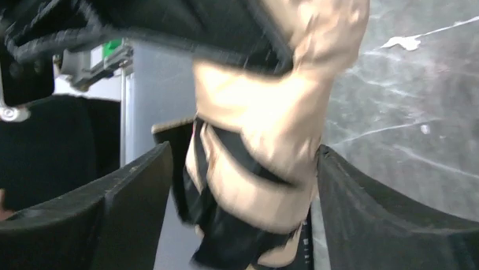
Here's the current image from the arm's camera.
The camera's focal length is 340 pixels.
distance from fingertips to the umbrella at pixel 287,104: 32mm
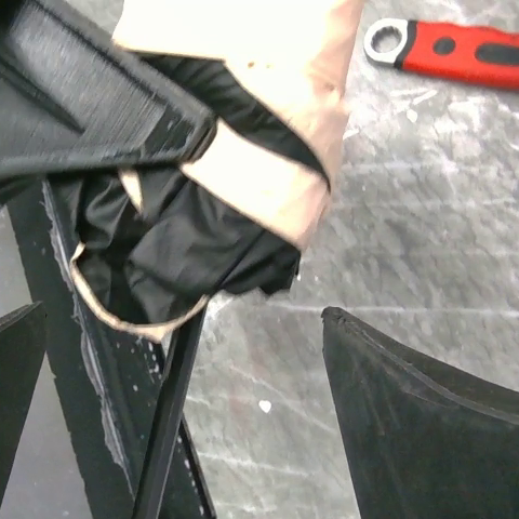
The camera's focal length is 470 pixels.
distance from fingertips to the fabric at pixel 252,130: 63mm
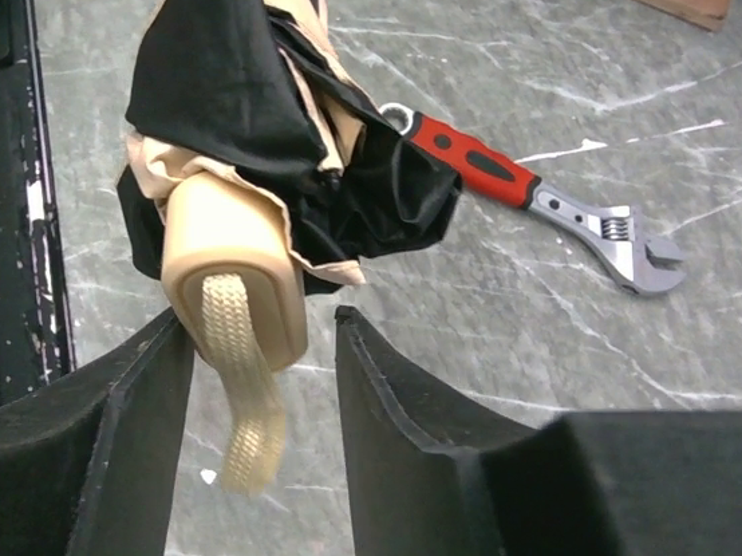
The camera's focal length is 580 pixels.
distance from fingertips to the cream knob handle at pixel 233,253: 43mm
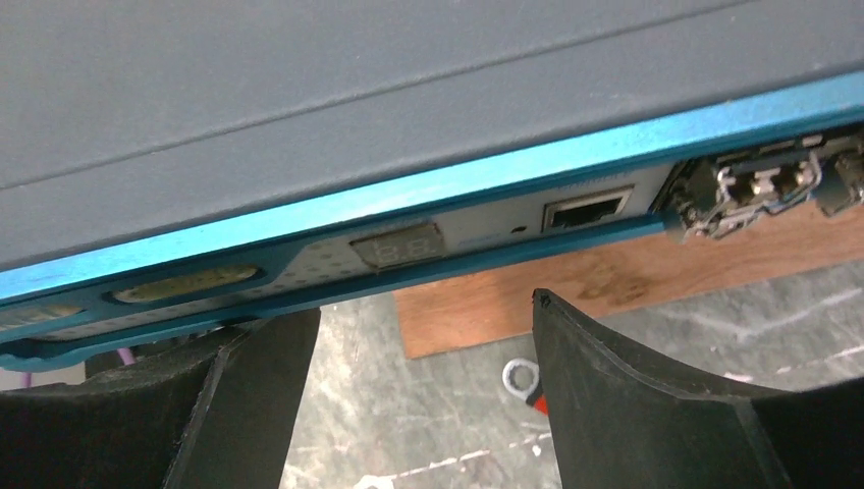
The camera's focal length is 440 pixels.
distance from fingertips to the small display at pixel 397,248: 66mm
